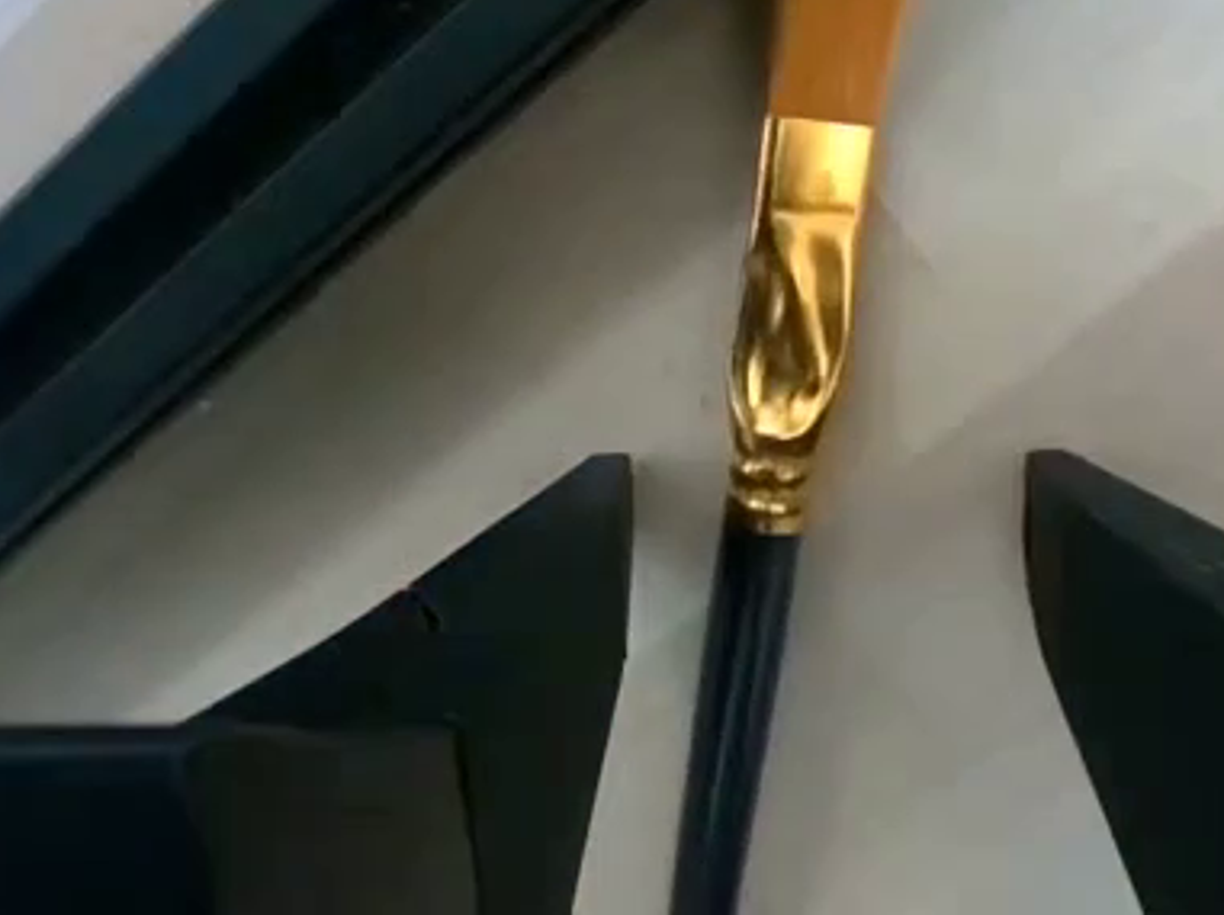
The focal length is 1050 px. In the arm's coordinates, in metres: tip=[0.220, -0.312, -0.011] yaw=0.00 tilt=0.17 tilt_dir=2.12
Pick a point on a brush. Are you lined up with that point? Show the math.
Brush: at (801, 309)
Going straight down, the gripper lands at: (848, 506)
Gap right in the picture ~ -0.005 m
Gap up in the picture ~ 0.022 m
Picture right, in the arm's axes = (cos(yaw), sin(yaw)) = (cos(0.00), sin(0.00)) = (1.000, 0.000)
Picture up, in the arm's axes = (-sin(yaw), cos(yaw)) = (0.000, 1.000)
Move = gap right * picture right + gap up * picture up = -0.005 * (1.000, 0.000) + 0.022 * (0.000, 1.000) = (-0.005, 0.022) m
Target = tip + move = (0.220, -0.312) + (-0.005, 0.022) = (0.215, -0.290) m
Distance to move = sqrt((-0.005)**2 + 0.022**2) = 0.023 m
Lined up (within 0.02 m)? 0.023 >= 0.02, so no
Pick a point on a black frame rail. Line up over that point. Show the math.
Black frame rail: at (303, 142)
Going straight down, the gripper lands at: (848, 506)
Gap right in the picture ~ -0.046 m
Gap up in the picture ~ 0.038 m
Picture right, in the arm's axes = (cos(yaw), sin(yaw)) = (cos(0.00), sin(0.00)) = (1.000, 0.000)
Picture up, in the arm's axes = (-sin(yaw), cos(yaw)) = (0.000, 1.000)
Move = gap right * picture right + gap up * picture up = -0.046 * (1.000, 0.000) + 0.038 * (0.000, 1.000) = (-0.046, 0.038) m
Target = tip + move = (0.220, -0.312) + (-0.046, 0.038) = (0.174, -0.274) m
Distance to move = sqrt((-0.046)**2 + 0.038**2) = 0.060 m
Lined up before moving (within 0.02 m)? 0.060 >= 0.02, so no
